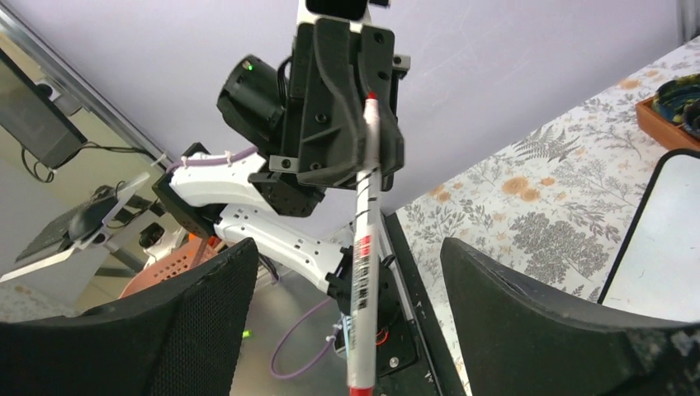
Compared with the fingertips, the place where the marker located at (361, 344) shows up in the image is lower.
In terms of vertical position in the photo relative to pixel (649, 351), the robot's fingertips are further up.
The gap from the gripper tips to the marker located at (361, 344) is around 1.6 inches.
